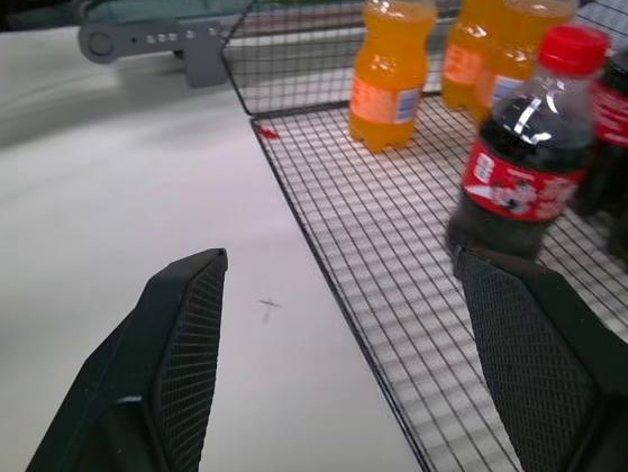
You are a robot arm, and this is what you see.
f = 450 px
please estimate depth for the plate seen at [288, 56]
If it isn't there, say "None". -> None
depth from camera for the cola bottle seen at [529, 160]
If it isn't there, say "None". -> 232 millimeters
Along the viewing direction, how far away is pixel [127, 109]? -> 447 millimeters
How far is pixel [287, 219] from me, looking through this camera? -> 338 millimeters
